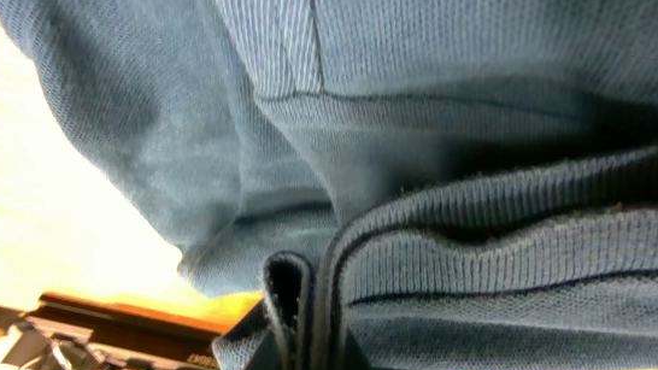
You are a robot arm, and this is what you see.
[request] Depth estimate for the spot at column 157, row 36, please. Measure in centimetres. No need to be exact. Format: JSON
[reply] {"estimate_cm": 11}
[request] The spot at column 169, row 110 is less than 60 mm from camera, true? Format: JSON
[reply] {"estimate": false}
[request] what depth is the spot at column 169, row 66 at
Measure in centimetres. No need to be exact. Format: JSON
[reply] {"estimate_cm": 12}
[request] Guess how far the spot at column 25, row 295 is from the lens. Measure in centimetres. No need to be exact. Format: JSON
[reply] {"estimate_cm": 30}
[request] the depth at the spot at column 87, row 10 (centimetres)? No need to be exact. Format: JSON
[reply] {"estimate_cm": 10}
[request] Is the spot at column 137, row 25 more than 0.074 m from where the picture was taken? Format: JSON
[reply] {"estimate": true}
